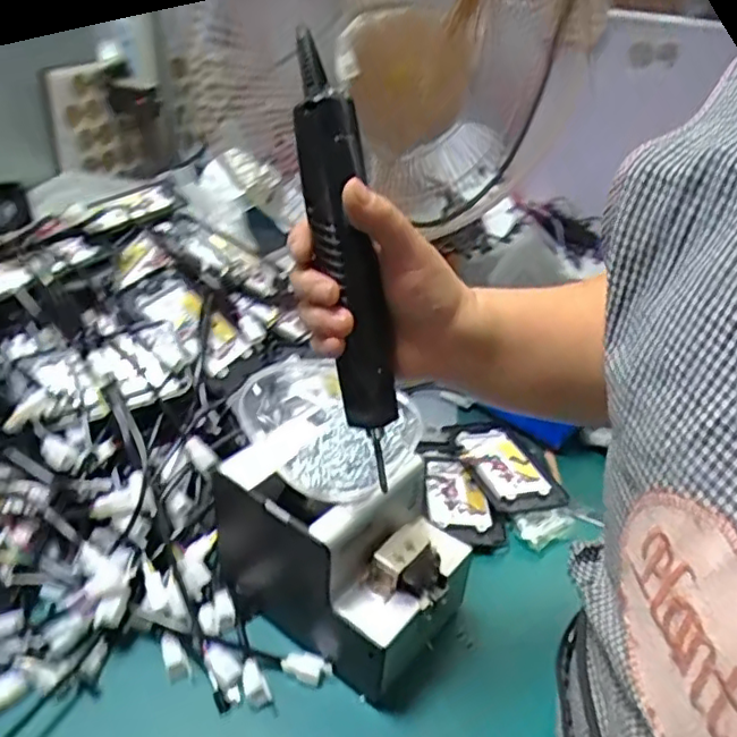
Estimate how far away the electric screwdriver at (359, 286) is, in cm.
40.8
